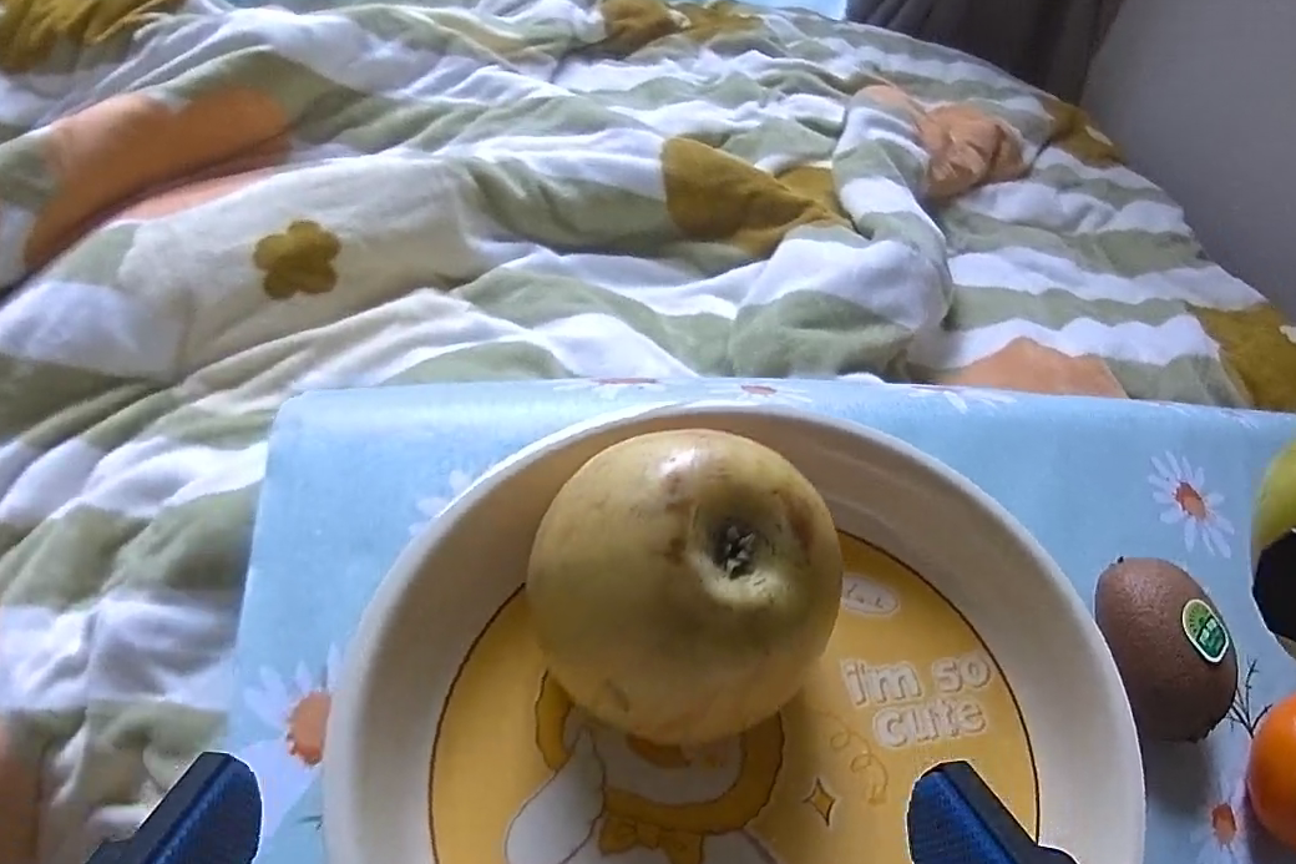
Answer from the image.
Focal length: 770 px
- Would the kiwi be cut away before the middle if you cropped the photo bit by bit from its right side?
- yes
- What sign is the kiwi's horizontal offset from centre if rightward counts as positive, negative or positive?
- positive
